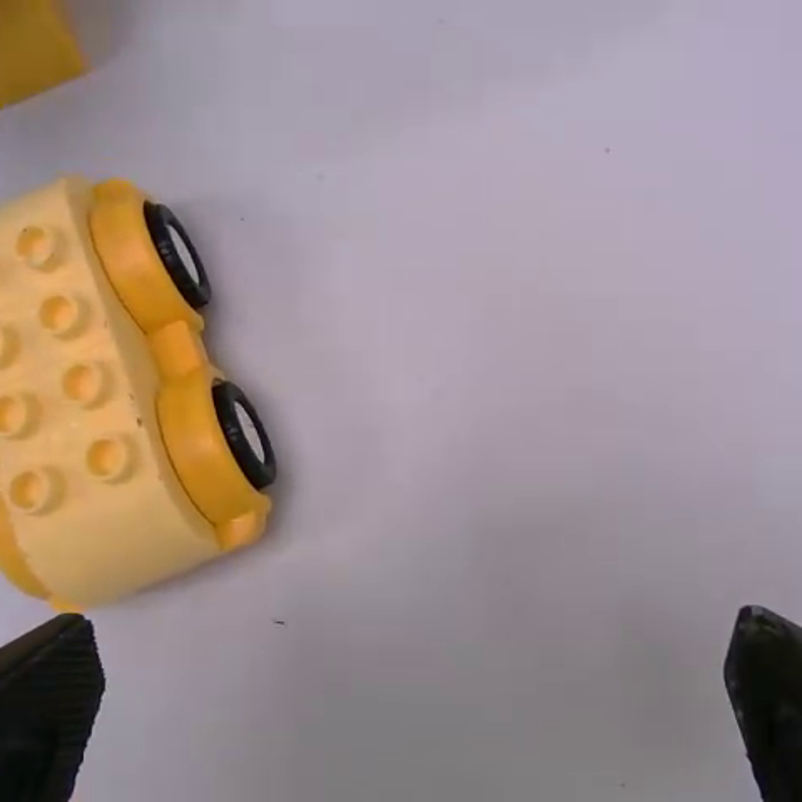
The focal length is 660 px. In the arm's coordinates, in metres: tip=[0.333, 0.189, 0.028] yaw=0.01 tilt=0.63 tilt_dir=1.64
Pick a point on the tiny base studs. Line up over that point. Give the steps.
Tiny base studs: pixel (86, 386)
Where the gripper would land: (422, 600)
Offset right in the image ≈ -0.066 m
Offset up in the image ≈ 0.046 m
Image right, in the arm's axes = (cos(yaw), sin(yaw)) = (cos(0.01), sin(0.01)) = (1.000, 0.010)
Image up, in the arm's axes = (-sin(yaw), cos(yaw)) = (-0.010, 1.000)
Move = offset right × image right + offset up × image up = -0.066 × (1.000, 0.010) + 0.046 × (-0.010, 1.000) = (-0.066, 0.045) m
Goal = tip + move = (0.333, 0.189) + (-0.066, 0.045) = (0.267, 0.234) m
Distance to move = √((-0.066)² + 0.045²) = 0.080 m
Lined up before moving (within 0.02 m)? 0.080 ≥ 0.02, so no
